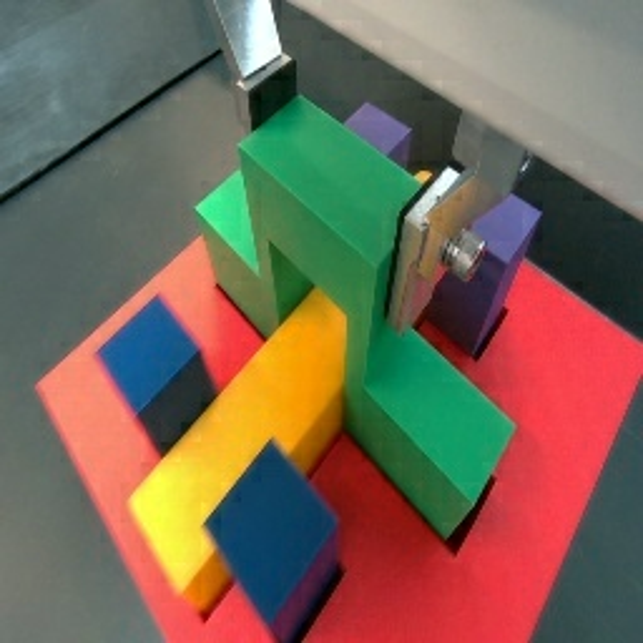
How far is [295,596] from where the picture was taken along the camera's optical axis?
115 millimetres

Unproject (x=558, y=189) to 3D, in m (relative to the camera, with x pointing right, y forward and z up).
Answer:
(0.163, 0.259, 0.066)

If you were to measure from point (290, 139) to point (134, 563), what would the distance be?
0.480 feet

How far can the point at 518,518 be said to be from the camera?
0.17 metres

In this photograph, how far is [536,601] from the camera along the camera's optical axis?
6.00 inches

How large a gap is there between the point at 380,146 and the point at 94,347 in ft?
0.57

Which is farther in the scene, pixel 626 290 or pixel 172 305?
pixel 626 290

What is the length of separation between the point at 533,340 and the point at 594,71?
17.1cm

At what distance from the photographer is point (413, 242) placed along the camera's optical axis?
0.357ft

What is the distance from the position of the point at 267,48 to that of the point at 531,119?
0.343 ft

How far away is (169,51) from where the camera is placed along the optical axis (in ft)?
1.38

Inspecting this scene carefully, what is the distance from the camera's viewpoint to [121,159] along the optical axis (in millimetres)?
373

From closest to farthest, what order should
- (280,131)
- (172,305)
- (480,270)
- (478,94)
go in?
(478,94), (280,131), (480,270), (172,305)

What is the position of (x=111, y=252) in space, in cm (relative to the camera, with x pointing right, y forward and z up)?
(-16.7, 32.1, 4.3)

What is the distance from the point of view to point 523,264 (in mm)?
226

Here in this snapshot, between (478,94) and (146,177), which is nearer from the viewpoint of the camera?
(478,94)

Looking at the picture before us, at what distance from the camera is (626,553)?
0.680ft

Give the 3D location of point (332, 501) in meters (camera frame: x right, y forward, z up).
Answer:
(0.008, 0.174, -0.060)

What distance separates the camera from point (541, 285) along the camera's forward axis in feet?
0.72

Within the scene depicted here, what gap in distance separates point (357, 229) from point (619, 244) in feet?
0.73

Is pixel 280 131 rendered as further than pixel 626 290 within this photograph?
No

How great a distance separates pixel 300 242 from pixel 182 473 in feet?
0.26

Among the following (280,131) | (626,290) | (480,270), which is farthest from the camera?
(626,290)
